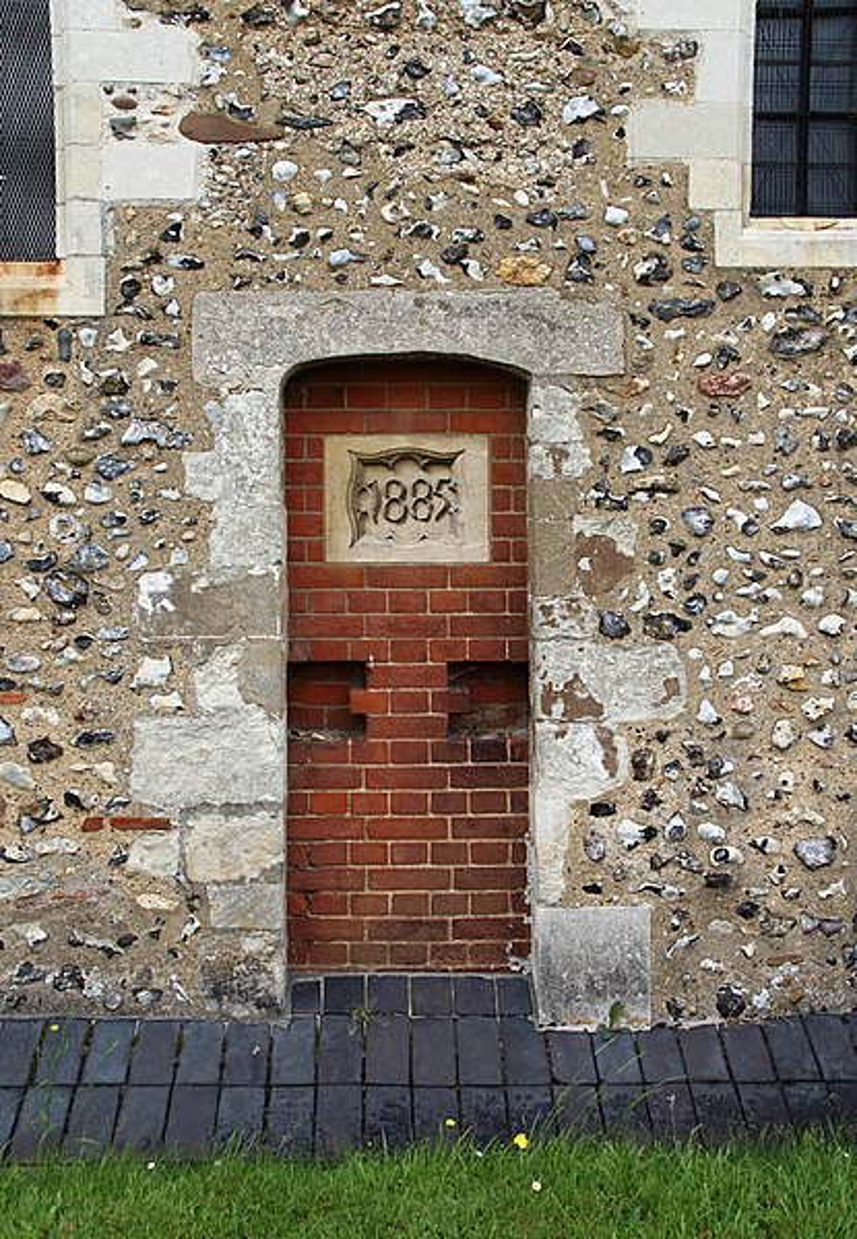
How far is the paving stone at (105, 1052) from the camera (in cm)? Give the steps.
Edge pixels: (115, 1020), (102, 1084)
Physical span ≈ 22.7 cm
Span in the image = √((115 − 102)² + (1084 − 1020)²) = 65 px
Focal length ≈ 1110 px
Distance from the camera = focal length × physical span / span in the image = 1110 × 22.7 / 65 = 387.6 cm
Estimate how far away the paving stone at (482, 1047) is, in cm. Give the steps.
Edge pixels: (477, 1017), (481, 1085)
Physical span ≈ 24.0 cm
Span in the image = √((481 − 477)² + (1085 − 1017)²) = 68 px
Distance from the camera = focal length × physical span / span in the image = 1110 × 24.0 / 68 = 391.8 cm
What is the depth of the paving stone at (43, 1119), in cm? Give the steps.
Edge pixels: (48, 1086), (31, 1159)
Physical span ≈ 24.5 cm
Span in the image = √((48 − 31)² + (1159 − 1086)²) = 75 px
Distance from the camera = focal length × physical span / span in the image = 1110 × 24.5 / 75 = 362.6 cm
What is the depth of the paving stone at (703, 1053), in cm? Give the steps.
Edge pixels: (696, 1027), (709, 1081)
Physical span ≈ 19.9 cm
Span in the image = √((709 − 696)² + (1081 − 1027)²) = 56 px
Distance from the camera = focal length × physical span / span in the image = 1110 × 19.9 / 56 = 394.4 cm
